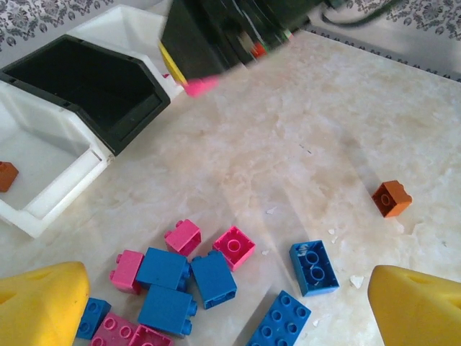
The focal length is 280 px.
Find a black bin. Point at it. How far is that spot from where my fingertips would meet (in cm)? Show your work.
Where the fingertips would meet: at (228, 278), depth ≈ 9.4 cm
Black bin: at (108, 86), depth ≈ 43.8 cm
Forward = object depth − fingertip depth = 43.8 − 9.4 = 34.4 cm
Right of the fingertips ≈ -18.3 cm
Down from the fingertips ≈ -17.2 cm
Straight-line distance = √(forward² + right² + down²) = √(34.4² + (-18.3)² + (-17.2)²) = 42.6 cm
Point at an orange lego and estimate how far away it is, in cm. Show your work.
Location: (391, 198)
Edges: (381, 184), (401, 212)
Size in the image = √((401 − 381)² + (212 − 184)²) = 34 px
Actual size ≈ 3.9 cm
Depth = focal length × actual size ÷ size in the image = 280 × 3.9 ÷ 34 = 32.1 cm
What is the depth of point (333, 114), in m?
0.445
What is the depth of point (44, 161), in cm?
36.6
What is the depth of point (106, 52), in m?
0.388
